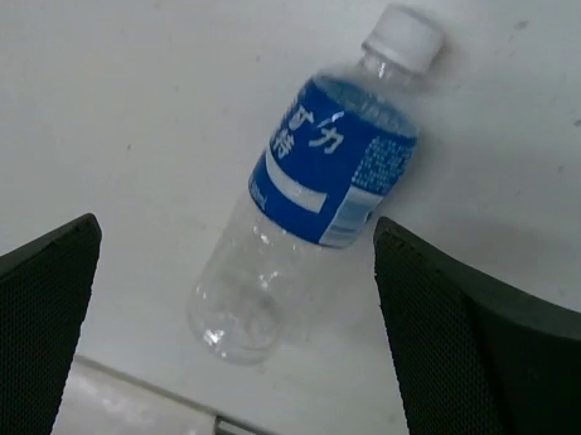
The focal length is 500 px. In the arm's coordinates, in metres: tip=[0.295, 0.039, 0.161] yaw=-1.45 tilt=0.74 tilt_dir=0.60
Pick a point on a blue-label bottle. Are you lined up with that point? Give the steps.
Blue-label bottle: pixel (325, 177)
Going straight down, the gripper lands at: (310, 171)
Gap right in the image ≈ 0.007 m
Gap up in the image ≈ -0.002 m
Image right, in the arm's axes = (cos(yaw), sin(yaw)) = (cos(-1.45), sin(-1.45)) = (0.121, -0.993)
Image up, in the arm's axes = (-sin(yaw), cos(yaw)) = (0.993, 0.121)
Move = gap right * image right + gap up * image up = 0.007 * (0.121, -0.993) + (-0.002) * (0.993, 0.121) = (-0.001, -0.007) m
Goal = tip + move = (0.295, 0.039) + (-0.001, -0.007) = (0.294, 0.032) m
Distance to move = sqrt((-0.001)^2 + (-0.007)^2) = 0.007 m
Lined up (within 0.02 m)? 0.007 < 0.02, so yes
